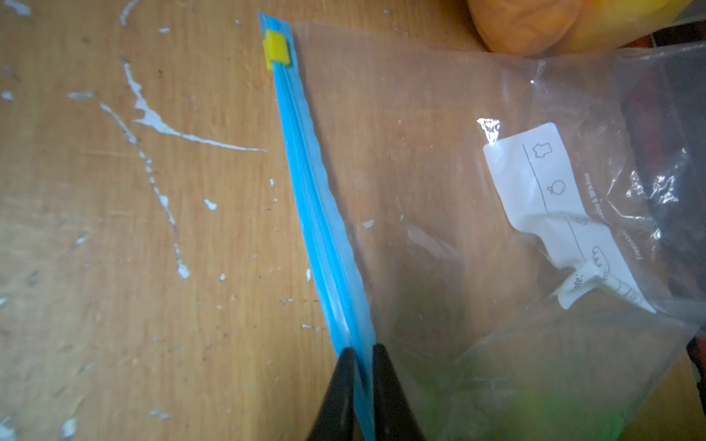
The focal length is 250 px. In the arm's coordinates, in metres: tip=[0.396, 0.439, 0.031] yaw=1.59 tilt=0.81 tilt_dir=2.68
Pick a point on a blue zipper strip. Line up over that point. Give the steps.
Blue zipper strip: at (310, 190)
Going straight down, the gripper lands at: (358, 359)
Error right in the picture ≈ -0.020 m
Error up in the picture ≈ 0.064 m
Picture right, in the arm's axes = (cos(yaw), sin(yaw)) = (cos(1.59), sin(1.59)) = (-0.019, 1.000)
Picture up, in the arm's axes = (-sin(yaw), cos(yaw)) = (-1.000, -0.019)
Move = error right × picture right + error up × picture up = -0.020 × (-0.019, 1.000) + 0.064 × (-1.000, -0.019) = (-0.064, -0.021) m
Target = tip + move = (0.396, 0.439) + (-0.064, -0.021) = (0.332, 0.418) m
Distance to move = √((-0.064)² + (-0.021)²) = 0.067 m
Lined up already (within 0.02 m)? 0.067 ≥ 0.02, so no
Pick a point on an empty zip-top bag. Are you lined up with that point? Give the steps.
Empty zip-top bag: at (420, 171)
Going straight down, the gripper lands at: (358, 359)
Error right in the picture ≈ 0.043 m
Error up in the picture ≈ 0.084 m
Picture right, in the arm's axes = (cos(yaw), sin(yaw)) = (cos(1.59), sin(1.59)) = (-0.019, 1.000)
Picture up, in the arm's axes = (-sin(yaw), cos(yaw)) = (-1.000, -0.019)
Move = error right × picture right + error up × picture up = 0.043 × (-0.019, 1.000) + 0.084 × (-1.000, -0.019) = (-0.085, 0.041) m
Target = tip + move = (0.396, 0.439) + (-0.085, 0.041) = (0.311, 0.480) m
Distance to move = √((-0.085)² + 0.041²) = 0.094 m
Lined up (within 0.02 m)? 0.094 ≥ 0.02, so no
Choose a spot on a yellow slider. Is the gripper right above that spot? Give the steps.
Yellow slider: at (278, 50)
Going straight down, the gripper lands at: (358, 359)
Error right in the picture ≈ -0.039 m
Error up in the picture ≈ 0.128 m
Picture right, in the arm's axes = (cos(yaw), sin(yaw)) = (cos(1.59), sin(1.59)) = (-0.019, 1.000)
Picture up, in the arm's axes = (-sin(yaw), cos(yaw)) = (-1.000, -0.019)
Move = error right × picture right + error up × picture up = -0.039 × (-0.019, 1.000) + 0.128 × (-1.000, -0.019) = (-0.127, -0.041) m
Target = tip + move = (0.396, 0.439) + (-0.127, -0.041) = (0.269, 0.398) m
Distance to move = √((-0.127)² + (-0.041)²) = 0.133 m
Lined up (within 0.02 m)? 0.133 ≥ 0.02, so no
